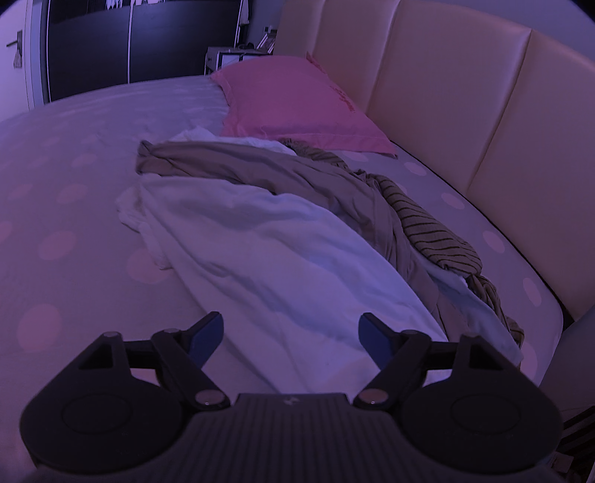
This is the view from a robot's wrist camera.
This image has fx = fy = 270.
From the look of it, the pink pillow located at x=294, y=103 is 26.6 inches from the camera.
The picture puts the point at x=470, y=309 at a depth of 10.7 inches.
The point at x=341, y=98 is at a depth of 28.3 inches.
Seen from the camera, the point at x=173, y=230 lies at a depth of 12.7 inches.
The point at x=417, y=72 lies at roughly 26.2 inches from the camera.
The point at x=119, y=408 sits 1.8 inches from the camera.
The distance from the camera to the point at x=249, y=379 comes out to 10.2 inches.
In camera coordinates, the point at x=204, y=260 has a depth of 11.5 inches.
